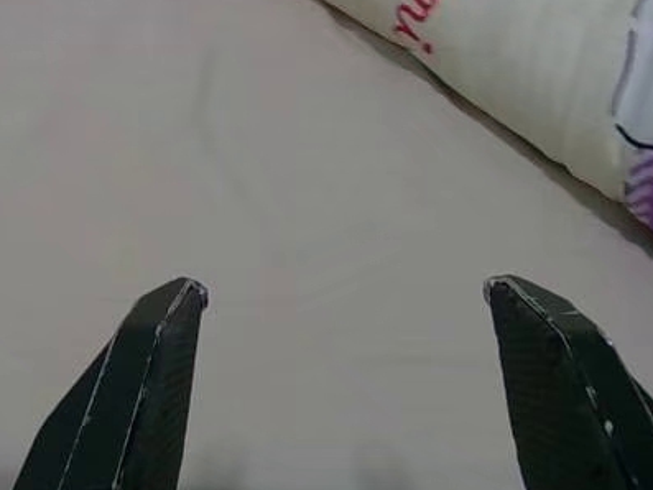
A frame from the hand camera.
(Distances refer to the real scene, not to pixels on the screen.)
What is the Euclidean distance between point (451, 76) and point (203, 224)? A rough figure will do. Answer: 17 cm
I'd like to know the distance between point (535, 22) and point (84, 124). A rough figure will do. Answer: 25 cm
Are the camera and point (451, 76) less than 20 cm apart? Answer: no
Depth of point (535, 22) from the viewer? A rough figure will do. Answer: 35 cm
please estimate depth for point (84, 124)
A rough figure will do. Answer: 37 cm
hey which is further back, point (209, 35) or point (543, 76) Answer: point (209, 35)
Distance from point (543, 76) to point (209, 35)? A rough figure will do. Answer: 21 cm
